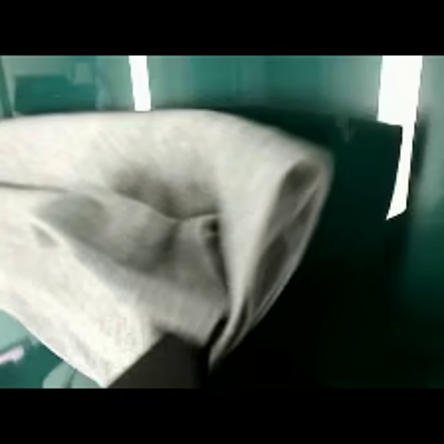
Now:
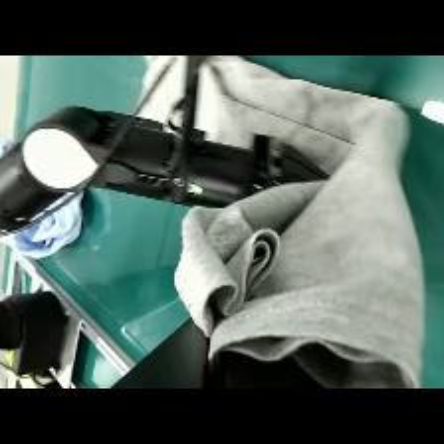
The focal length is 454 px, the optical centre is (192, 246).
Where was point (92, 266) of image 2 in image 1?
out of view
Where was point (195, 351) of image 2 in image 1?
on the gripper
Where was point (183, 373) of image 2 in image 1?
on the gripper
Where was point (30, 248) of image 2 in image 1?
out of view
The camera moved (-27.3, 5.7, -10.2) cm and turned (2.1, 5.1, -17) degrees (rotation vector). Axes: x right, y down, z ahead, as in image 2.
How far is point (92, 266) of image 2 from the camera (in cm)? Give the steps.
Match in image 1: out of view, so can't triangulate
Estimated depth ≈ 72.9 cm
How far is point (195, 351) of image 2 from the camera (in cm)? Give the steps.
Match in image 1: it moves with the camera, so can't triangulate
Estimated depth ≈ 12.4 cm
